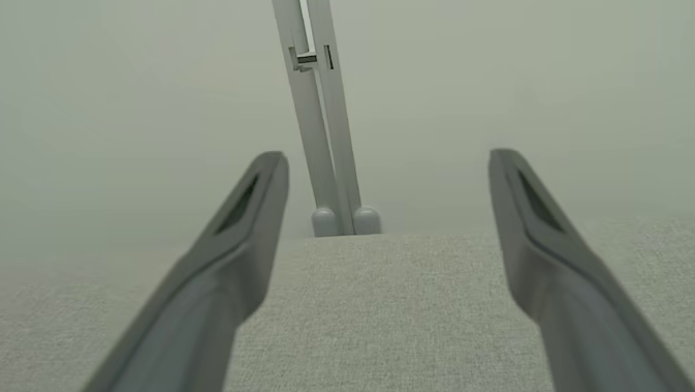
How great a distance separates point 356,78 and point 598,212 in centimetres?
42.0

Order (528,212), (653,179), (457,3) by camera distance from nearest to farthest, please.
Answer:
(528,212)
(457,3)
(653,179)

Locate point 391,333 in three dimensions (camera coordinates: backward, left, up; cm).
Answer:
(-37.7, -3.2, -9.6)

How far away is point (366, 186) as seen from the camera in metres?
0.815

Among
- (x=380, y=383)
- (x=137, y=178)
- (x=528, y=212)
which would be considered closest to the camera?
(x=528, y=212)

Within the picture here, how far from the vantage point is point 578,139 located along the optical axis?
2.370 ft

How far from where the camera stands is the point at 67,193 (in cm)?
90.7

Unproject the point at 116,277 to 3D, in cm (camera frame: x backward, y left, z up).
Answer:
(-51.3, 22.1, -7.7)

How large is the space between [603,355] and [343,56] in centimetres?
68.6

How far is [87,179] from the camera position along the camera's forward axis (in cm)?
88.9

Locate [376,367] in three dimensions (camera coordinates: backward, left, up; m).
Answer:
(-0.350, -0.019, -0.110)

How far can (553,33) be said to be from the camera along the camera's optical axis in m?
0.657

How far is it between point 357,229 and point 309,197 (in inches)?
3.74

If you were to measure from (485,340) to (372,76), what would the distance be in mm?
460

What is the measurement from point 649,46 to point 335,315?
0.560 meters

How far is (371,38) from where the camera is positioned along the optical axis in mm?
698

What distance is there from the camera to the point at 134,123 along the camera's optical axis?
82.6cm

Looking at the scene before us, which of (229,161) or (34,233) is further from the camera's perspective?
(34,233)

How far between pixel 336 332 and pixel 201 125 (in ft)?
1.720

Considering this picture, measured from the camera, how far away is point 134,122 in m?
0.825

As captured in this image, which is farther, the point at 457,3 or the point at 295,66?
the point at 295,66

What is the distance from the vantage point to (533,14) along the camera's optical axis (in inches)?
25.58
